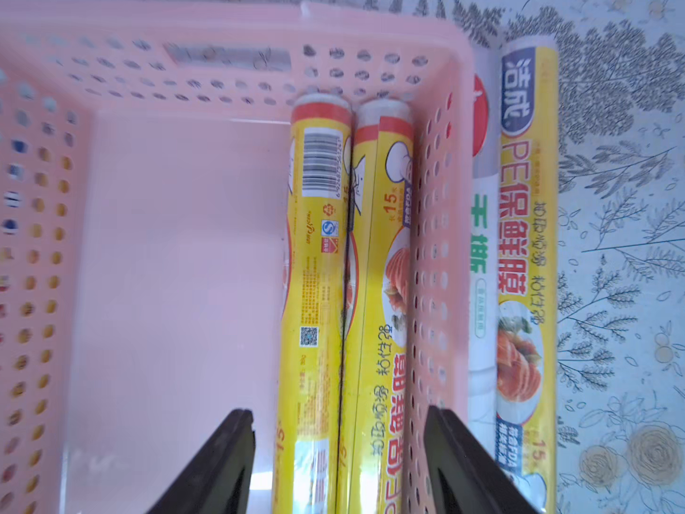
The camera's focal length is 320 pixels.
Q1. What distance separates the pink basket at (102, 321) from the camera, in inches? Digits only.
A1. 8.6

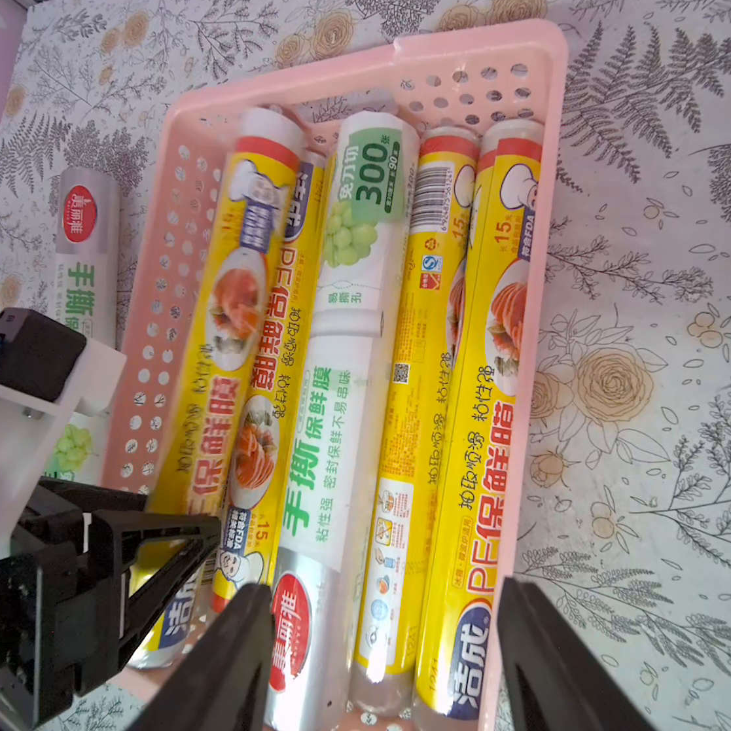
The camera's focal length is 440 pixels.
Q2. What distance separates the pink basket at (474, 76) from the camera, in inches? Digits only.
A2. 9.0

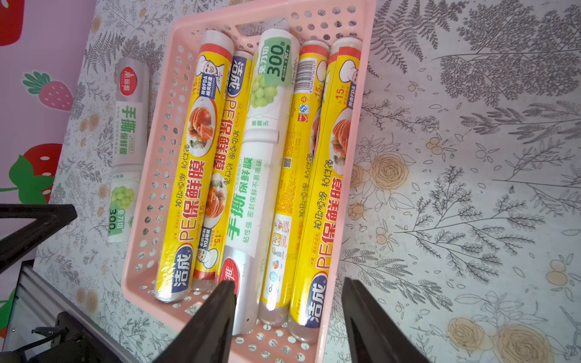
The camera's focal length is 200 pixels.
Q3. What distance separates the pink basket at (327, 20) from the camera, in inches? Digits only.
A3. 8.6

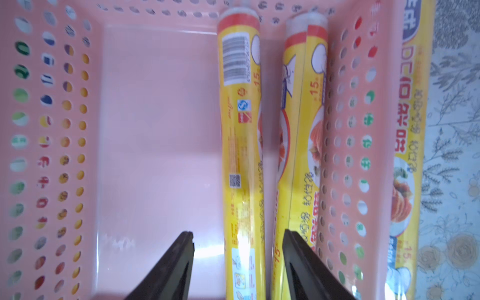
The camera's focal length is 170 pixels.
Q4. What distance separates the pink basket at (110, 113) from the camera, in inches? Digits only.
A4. 7.0

